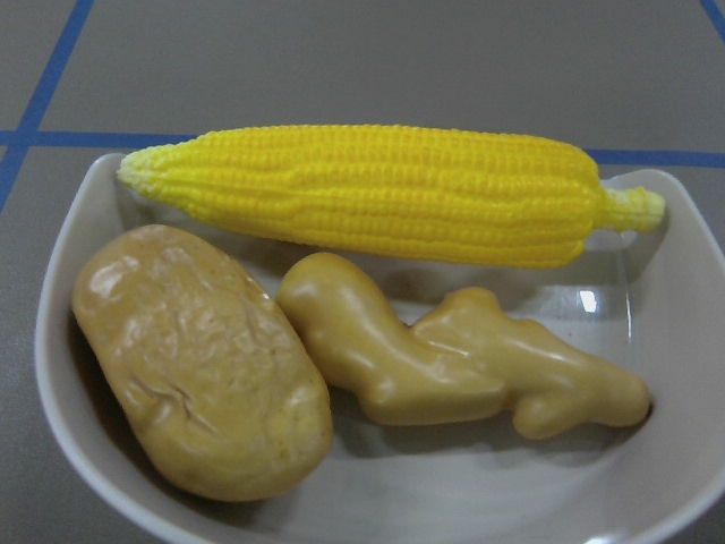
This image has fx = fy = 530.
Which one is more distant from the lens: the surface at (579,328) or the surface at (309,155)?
The surface at (579,328).

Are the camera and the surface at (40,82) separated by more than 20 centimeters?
Yep.

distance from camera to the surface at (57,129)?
25.4 centimeters.

